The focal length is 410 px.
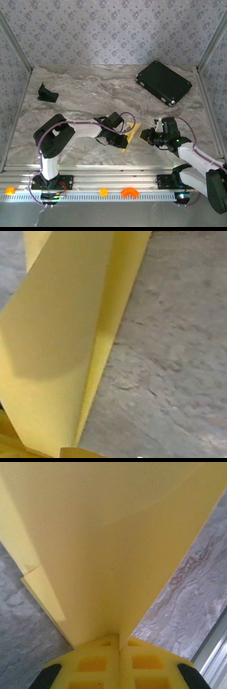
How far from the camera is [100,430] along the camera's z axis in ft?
0.55

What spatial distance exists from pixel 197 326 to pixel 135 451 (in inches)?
2.19

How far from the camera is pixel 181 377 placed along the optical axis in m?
0.14

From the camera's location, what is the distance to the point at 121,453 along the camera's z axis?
16.3cm

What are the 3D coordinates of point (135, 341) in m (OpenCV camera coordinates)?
(0.007, -0.001, 0.147)

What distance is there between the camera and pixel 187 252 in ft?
0.41

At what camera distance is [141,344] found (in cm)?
14.5

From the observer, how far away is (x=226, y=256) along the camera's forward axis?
118 millimetres

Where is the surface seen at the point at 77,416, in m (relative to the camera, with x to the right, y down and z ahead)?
(-0.015, 0.029, 0.167)

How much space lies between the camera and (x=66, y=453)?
8.9cm

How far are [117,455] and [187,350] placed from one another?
0.184 feet

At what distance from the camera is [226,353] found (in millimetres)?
125

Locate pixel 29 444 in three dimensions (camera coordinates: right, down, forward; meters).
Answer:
(-0.035, 0.042, 0.170)

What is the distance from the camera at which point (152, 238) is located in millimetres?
133
